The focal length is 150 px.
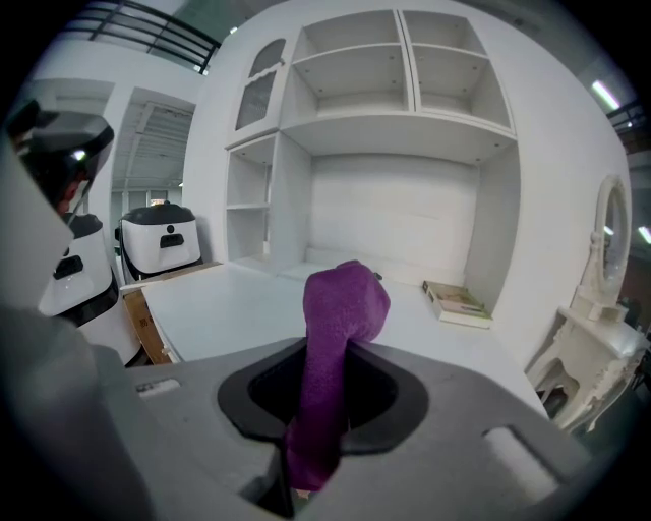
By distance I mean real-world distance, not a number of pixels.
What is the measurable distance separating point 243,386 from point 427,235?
646 mm

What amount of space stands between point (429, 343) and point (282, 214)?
0.551 m

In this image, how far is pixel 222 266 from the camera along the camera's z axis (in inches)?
22.97

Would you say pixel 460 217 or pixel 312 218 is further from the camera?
pixel 312 218

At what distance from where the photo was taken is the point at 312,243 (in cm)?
71.0

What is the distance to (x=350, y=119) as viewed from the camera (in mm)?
324

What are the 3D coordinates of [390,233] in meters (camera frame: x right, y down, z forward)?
(0.241, -0.114, 0.575)

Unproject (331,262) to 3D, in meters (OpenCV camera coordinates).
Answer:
(0.011, -0.003, 0.670)

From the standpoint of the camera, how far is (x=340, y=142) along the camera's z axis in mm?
472

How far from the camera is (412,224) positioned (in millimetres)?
537

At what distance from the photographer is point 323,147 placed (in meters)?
0.514

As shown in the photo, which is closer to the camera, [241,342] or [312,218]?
[241,342]

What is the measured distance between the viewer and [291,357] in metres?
0.076

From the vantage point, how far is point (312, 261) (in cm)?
70.1

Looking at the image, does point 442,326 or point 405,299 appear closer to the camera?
point 442,326

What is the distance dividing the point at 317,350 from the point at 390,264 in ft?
1.820

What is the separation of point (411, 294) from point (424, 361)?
0.474 metres

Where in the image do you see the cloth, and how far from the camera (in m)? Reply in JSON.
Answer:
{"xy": [341, 306], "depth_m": 0.101}
